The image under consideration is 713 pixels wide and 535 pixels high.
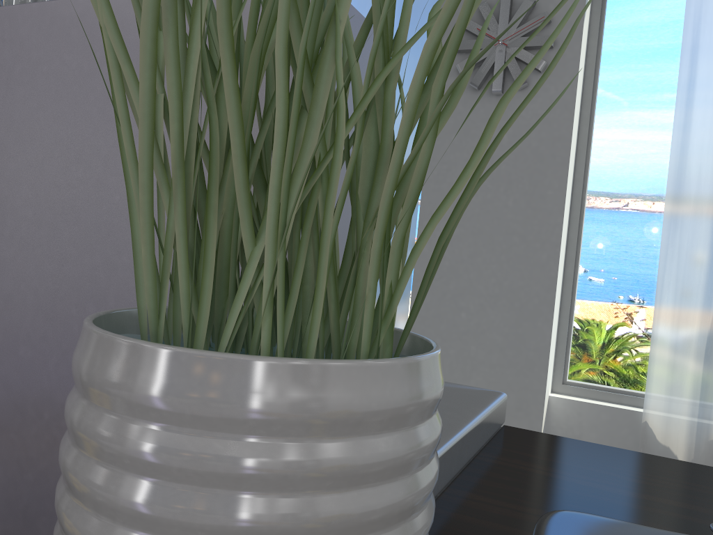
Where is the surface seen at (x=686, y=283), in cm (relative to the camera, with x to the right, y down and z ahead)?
(154, 8, 289)

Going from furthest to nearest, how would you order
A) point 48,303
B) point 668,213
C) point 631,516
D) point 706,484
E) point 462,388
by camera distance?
1. point 668,213
2. point 462,388
3. point 706,484
4. point 631,516
5. point 48,303

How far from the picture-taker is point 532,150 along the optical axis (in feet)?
10.2

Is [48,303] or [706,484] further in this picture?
[706,484]

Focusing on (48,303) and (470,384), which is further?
(470,384)

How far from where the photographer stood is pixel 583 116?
3.26m

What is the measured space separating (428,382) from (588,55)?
3.46m

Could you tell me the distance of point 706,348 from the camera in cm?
282

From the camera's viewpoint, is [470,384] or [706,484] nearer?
[706,484]

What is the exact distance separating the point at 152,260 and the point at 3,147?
1.13 ft

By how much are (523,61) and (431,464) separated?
127 inches

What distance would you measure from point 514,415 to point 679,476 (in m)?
2.29

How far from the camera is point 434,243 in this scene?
332cm

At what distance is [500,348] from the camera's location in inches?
124

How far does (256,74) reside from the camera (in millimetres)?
202

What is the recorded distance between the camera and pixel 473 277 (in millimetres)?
3228

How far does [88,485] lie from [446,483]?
642 mm

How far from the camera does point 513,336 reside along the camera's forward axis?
3136mm

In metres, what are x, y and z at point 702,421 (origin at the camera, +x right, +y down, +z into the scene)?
(1.59, 0.71, 2.83)

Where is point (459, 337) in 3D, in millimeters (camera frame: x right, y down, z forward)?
(541, 368, 3251)

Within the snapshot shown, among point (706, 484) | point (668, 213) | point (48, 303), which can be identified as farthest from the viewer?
point (668, 213)

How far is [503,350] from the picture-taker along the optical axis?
124 inches

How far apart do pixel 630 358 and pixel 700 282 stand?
541 millimetres
